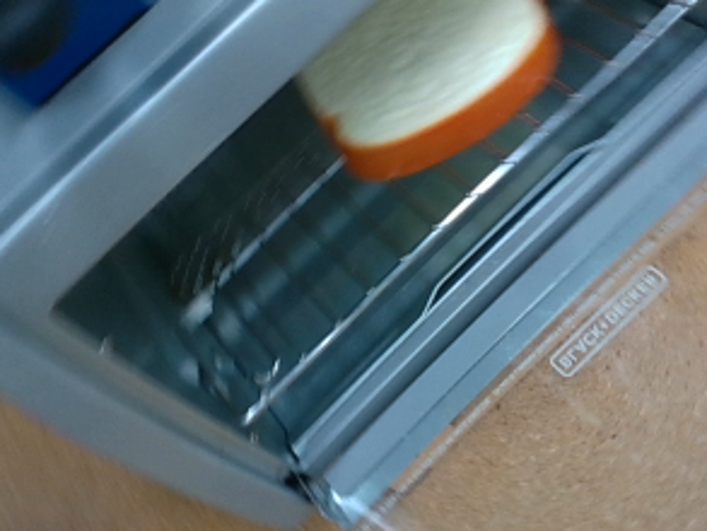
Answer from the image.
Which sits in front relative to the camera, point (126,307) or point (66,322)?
point (66,322)
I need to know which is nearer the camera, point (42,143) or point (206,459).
point (42,143)
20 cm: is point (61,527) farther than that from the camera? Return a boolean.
true
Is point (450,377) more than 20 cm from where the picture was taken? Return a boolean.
true
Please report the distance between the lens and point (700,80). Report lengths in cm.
around 32.3 cm
